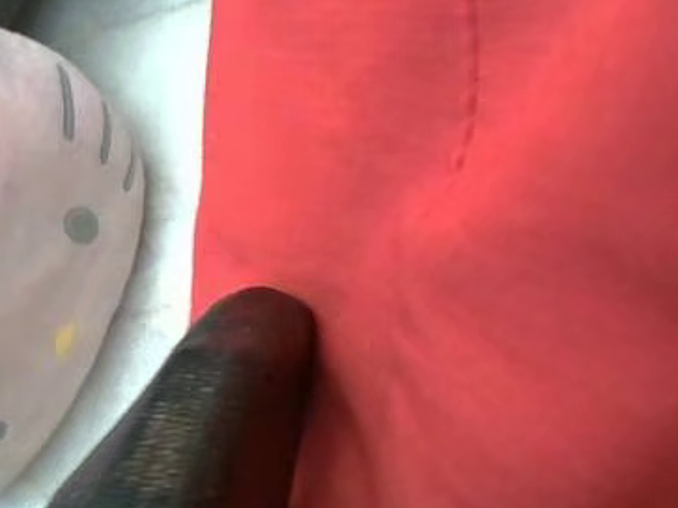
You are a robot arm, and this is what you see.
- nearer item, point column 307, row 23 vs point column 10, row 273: Point column 307, row 23
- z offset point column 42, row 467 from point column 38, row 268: 13cm
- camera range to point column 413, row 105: 8cm
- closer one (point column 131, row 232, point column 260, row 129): Point column 260, row 129
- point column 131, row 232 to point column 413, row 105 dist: 65cm
